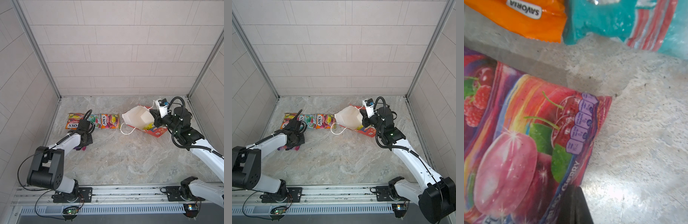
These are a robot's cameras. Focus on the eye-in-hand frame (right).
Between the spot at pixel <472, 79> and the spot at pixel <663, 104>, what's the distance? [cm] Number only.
14.6
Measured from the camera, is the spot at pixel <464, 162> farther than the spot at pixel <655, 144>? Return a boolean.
false
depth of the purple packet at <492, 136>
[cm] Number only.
7.7
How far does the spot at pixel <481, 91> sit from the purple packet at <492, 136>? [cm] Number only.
2.8
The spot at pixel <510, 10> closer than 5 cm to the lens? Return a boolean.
false
